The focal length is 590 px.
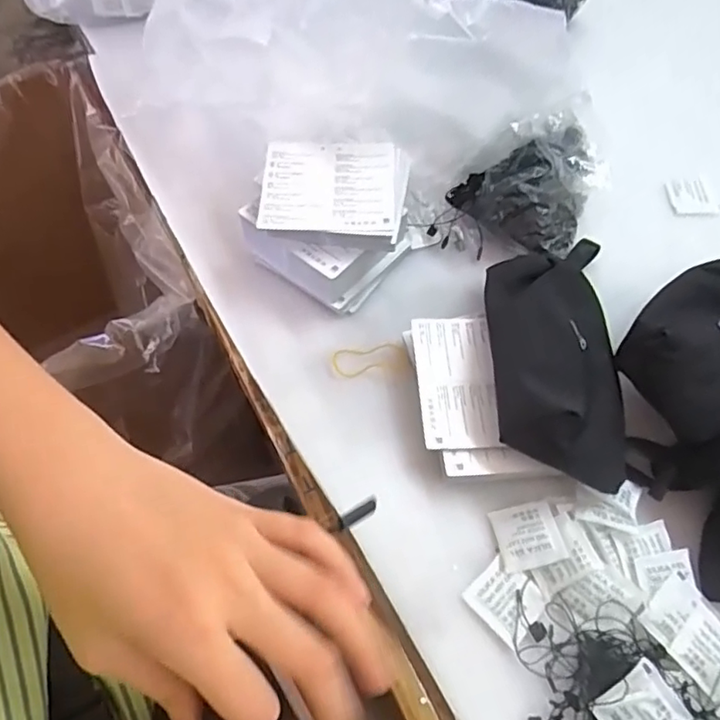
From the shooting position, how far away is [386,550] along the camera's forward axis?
1.224ft

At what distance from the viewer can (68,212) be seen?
948mm

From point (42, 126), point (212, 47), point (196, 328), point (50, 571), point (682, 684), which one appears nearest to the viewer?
point (50, 571)

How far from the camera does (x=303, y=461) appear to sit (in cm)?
41.8

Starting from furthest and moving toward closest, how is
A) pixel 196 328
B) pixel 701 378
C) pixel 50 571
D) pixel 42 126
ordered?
pixel 42 126 → pixel 196 328 → pixel 701 378 → pixel 50 571

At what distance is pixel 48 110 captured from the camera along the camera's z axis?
88.3cm

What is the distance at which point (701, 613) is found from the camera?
14.14 inches

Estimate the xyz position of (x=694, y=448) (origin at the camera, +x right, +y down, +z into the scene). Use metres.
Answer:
(0.217, 0.057, 0.383)

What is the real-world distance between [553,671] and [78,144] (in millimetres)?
922

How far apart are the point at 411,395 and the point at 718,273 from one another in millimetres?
254

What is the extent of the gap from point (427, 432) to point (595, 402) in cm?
10.9

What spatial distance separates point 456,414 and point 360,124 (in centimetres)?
24.9

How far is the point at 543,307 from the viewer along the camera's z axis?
41.4 centimetres

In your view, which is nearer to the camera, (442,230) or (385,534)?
(385,534)

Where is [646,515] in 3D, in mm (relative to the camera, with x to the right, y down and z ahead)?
(186, 101, 384)

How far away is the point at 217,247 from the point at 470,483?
28.5cm

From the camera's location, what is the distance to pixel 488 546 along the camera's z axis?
38.1cm

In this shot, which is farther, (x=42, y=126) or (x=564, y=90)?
(x=42, y=126)

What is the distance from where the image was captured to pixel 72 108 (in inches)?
34.77

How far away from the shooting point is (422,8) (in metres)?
0.418

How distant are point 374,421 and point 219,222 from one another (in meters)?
0.234

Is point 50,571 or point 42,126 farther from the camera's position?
point 42,126

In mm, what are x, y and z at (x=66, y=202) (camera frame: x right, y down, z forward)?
(-467, -250, 940)
